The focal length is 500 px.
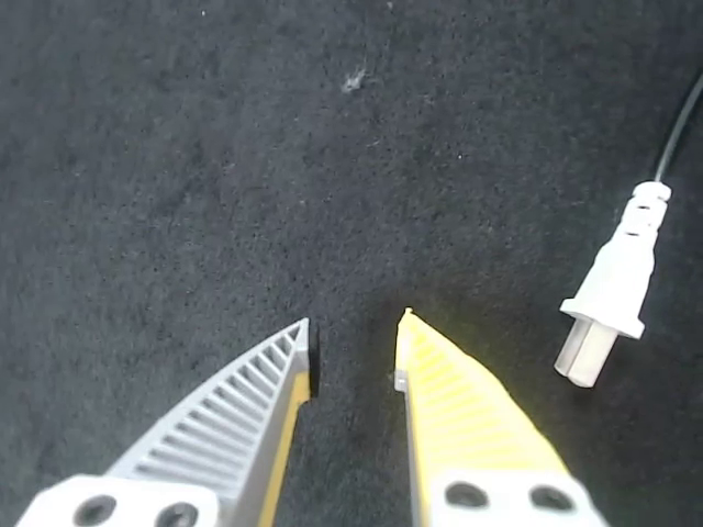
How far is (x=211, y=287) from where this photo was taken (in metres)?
0.153

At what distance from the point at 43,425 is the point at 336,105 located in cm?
13.6

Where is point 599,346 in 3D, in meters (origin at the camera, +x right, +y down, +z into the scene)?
(0.062, 0.021, 0.120)

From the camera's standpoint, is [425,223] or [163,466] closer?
[163,466]

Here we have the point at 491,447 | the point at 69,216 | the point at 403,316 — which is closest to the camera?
the point at 491,447

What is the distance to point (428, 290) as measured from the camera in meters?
0.145

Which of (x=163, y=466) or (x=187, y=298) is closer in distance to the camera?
(x=163, y=466)

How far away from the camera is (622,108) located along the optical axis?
14.0 centimetres

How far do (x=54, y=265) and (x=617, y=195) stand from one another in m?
0.171

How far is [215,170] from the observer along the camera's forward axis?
0.505 ft

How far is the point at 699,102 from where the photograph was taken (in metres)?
0.138

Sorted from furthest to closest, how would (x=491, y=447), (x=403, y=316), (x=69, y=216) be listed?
(x=69, y=216), (x=403, y=316), (x=491, y=447)

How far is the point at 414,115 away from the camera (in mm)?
147

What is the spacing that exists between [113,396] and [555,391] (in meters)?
0.132

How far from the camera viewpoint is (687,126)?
13.8cm

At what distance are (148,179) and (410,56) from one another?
0.289ft

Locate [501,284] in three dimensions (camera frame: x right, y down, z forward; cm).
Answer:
(4.6, 0.8, 14.3)

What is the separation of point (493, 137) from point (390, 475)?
0.102m

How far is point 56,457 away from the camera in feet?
0.520

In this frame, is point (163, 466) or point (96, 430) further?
point (96, 430)

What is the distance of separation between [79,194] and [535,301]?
0.143 meters

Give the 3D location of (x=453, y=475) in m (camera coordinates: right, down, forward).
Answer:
(0.016, 0.031, 0.071)

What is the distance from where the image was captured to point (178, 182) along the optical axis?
156 mm
